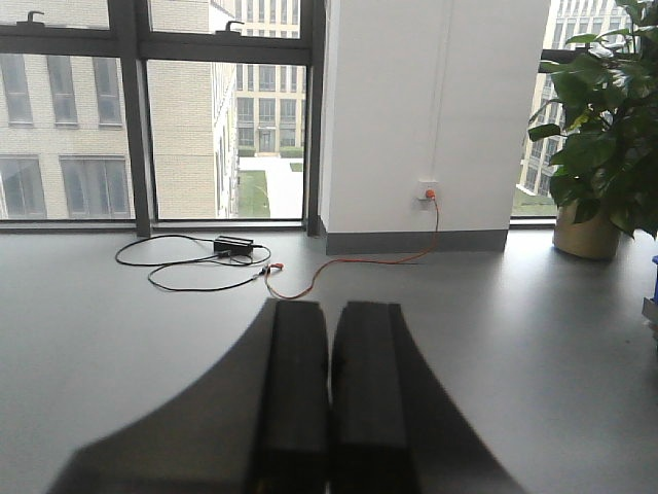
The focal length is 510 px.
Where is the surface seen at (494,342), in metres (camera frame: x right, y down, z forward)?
(0.641, 0.429, 1.849)

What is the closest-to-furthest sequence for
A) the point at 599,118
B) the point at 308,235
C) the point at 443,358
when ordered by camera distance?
the point at 443,358, the point at 599,118, the point at 308,235

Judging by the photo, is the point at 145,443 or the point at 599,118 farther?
the point at 599,118

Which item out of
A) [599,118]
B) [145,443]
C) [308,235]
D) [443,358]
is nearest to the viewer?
[145,443]

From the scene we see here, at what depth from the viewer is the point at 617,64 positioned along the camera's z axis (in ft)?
7.32

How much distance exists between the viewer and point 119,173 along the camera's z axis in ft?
8.67

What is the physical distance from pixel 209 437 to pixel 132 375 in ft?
5.46

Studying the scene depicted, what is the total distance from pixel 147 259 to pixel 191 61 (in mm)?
979

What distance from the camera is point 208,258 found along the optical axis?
244.0 centimetres

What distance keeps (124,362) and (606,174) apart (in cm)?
209.9

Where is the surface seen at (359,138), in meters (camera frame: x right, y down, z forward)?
(0.195, -0.396, 2.348)

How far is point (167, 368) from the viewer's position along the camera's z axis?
161.3cm

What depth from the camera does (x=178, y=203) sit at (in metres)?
2.77

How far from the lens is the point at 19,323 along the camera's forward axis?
183.0cm

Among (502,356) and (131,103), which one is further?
(131,103)

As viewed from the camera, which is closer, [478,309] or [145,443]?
[145,443]

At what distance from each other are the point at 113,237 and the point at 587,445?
7.342 feet

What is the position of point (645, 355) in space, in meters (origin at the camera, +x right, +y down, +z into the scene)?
(1.157, 0.464, 1.801)

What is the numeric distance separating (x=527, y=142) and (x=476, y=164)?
1.478 feet

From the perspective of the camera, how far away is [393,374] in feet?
0.30

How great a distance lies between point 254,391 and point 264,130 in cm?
270.8

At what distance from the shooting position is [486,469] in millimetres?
73

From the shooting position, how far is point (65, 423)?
4.521 feet
